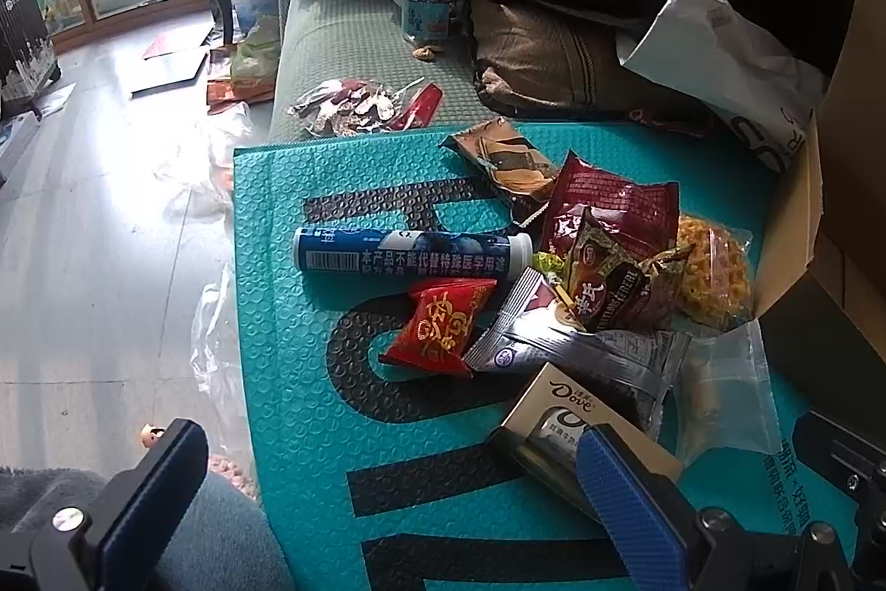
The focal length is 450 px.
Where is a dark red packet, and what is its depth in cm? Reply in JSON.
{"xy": [435, 336], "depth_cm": 23.0}
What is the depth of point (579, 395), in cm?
20.3
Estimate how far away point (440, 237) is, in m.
0.263
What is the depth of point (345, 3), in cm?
56.5
